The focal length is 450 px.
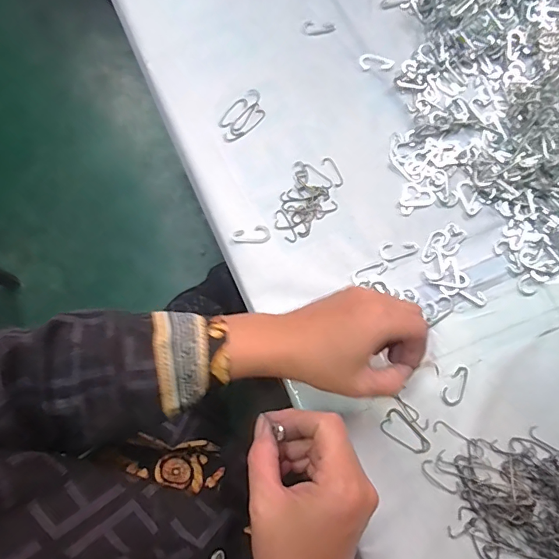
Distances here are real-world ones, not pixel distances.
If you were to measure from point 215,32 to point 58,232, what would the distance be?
0.991m

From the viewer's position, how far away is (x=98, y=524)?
0.258 m

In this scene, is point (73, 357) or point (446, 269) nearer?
point (73, 357)

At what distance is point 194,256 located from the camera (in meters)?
1.366

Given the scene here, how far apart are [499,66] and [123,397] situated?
51.0 centimetres

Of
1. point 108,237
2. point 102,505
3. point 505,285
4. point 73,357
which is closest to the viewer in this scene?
point 102,505

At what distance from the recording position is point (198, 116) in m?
0.484

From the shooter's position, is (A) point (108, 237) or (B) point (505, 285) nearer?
(B) point (505, 285)

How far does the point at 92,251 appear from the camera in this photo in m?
1.336

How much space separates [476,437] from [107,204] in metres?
1.242

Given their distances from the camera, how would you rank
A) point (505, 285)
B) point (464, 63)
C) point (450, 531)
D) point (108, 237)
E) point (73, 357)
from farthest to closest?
point (108, 237) > point (464, 63) > point (505, 285) > point (450, 531) > point (73, 357)

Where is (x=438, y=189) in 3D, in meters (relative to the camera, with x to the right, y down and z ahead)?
(0.161, -0.091, 0.455)

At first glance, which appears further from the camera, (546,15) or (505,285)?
(546,15)

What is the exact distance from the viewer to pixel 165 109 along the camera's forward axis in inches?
19.14

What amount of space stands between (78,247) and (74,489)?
3.897 feet

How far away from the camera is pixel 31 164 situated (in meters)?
1.423

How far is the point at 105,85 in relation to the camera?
4.778 ft

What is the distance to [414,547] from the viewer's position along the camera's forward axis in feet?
1.186

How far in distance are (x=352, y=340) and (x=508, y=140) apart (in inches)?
12.13

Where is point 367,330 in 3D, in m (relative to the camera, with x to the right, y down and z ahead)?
(0.059, 0.034, 0.302)

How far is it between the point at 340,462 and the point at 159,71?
17.95 inches

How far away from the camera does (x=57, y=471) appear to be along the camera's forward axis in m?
0.260

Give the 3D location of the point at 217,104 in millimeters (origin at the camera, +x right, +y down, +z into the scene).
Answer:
(-68, -191, 491)
